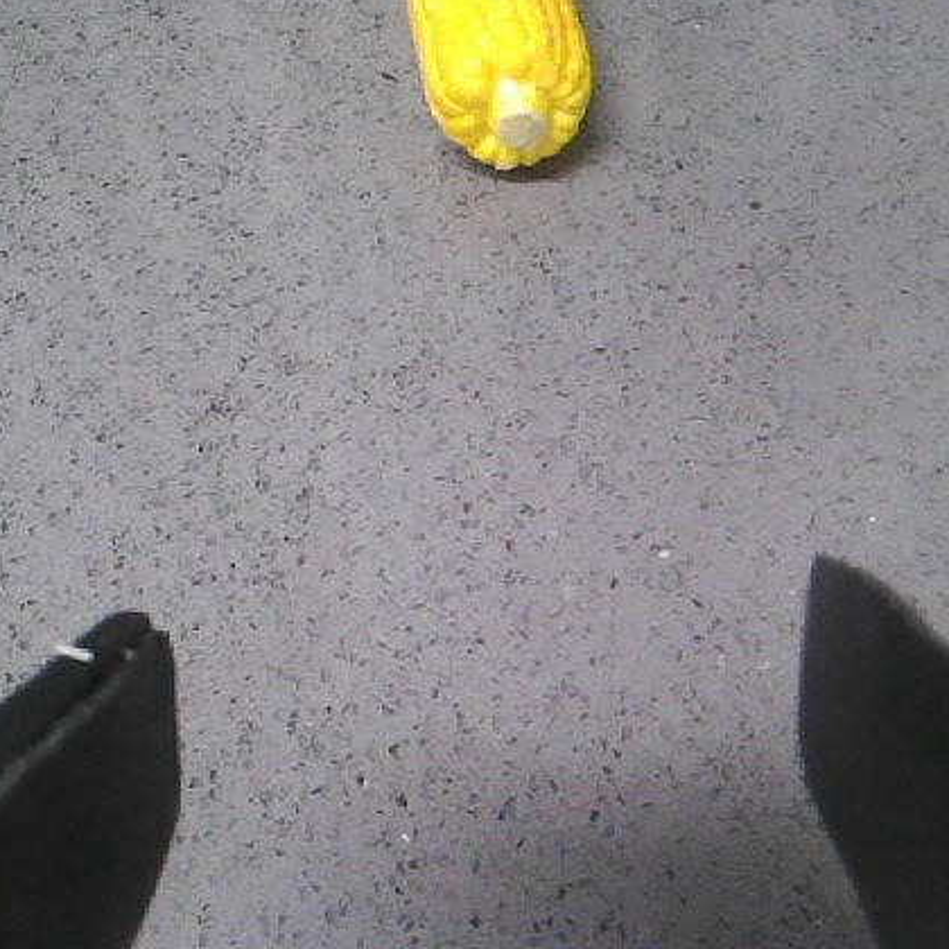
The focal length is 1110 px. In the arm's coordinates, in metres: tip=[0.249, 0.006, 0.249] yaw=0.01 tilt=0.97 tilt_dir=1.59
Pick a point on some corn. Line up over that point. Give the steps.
Corn: pixel (498, 32)
Where the gripper would land: (516, 929)
Error right in the image: about 0.001 m
Error up in the image: about 0.222 m
Image right, in the arm's axes = (cos(yaw), sin(yaw)) = (cos(0.01), sin(0.01)) = (1.000, 0.010)
Image up, in the arm's axes = (-sin(yaw), cos(yaw)) = (-0.010, 1.000)
Move = error right * image right + error up * image up = 0.001 * (1.000, 0.010) + 0.222 * (-0.010, 1.000) = (-0.001, 0.222) m
Goal = tip + move = (0.249, 0.006) + (-0.001, 0.222) = (0.248, 0.228) m
Distance to move = sqrt((-0.001)^2 + 0.222^2) = 0.222 m
Lined up before the move (within 0.02 m)? 0.222 >= 0.02, so no
